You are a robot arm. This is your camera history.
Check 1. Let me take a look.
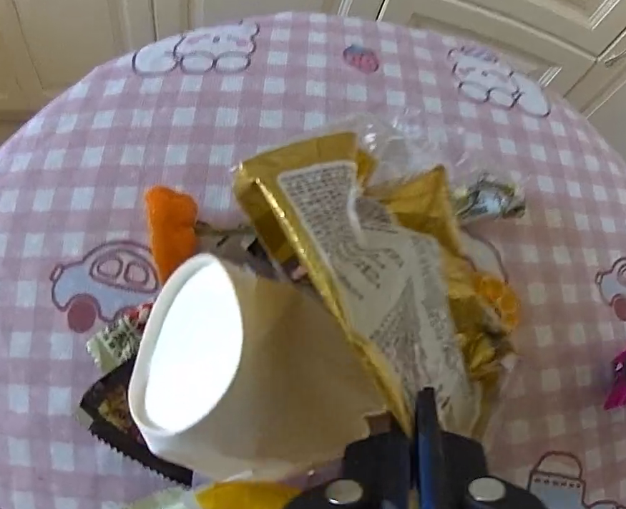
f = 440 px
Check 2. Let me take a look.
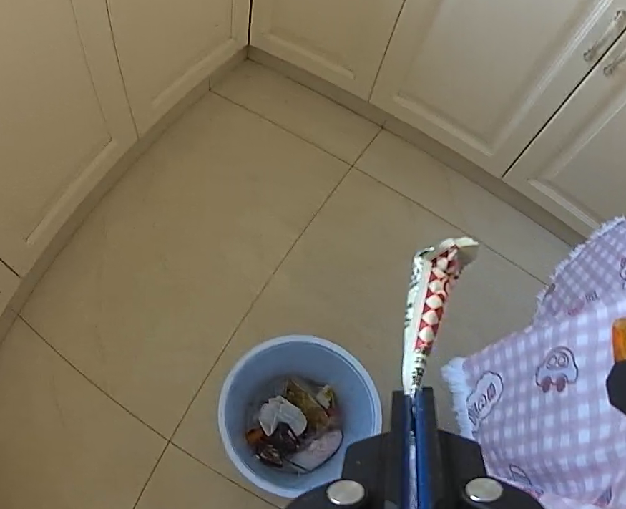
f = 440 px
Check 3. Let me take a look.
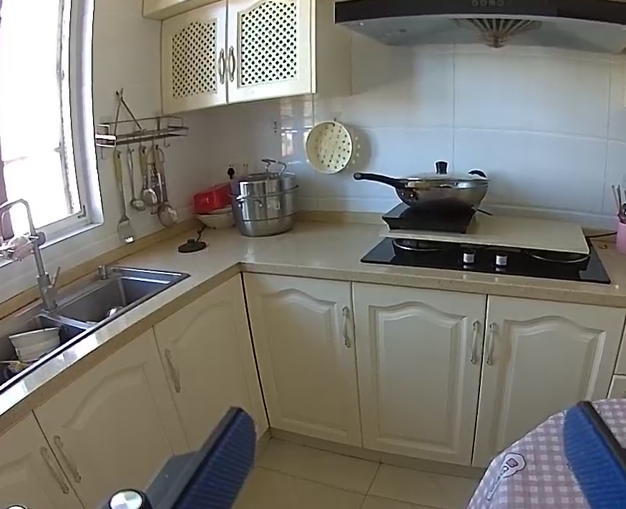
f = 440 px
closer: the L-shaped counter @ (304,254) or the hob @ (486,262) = The hob
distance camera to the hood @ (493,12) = 38.4 inches
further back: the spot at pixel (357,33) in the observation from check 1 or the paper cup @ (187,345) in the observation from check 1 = The spot at pixel (357,33) in the observation from check 1
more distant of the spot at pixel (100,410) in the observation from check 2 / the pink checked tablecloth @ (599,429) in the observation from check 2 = The spot at pixel (100,410) in the observation from check 2
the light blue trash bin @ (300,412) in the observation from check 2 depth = 31.3 inches
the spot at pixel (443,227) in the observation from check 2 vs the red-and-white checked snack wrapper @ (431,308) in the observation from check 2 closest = The red-and-white checked snack wrapper @ (431,308) in the observation from check 2
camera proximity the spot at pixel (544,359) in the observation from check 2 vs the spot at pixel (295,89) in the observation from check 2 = The spot at pixel (544,359) in the observation from check 2
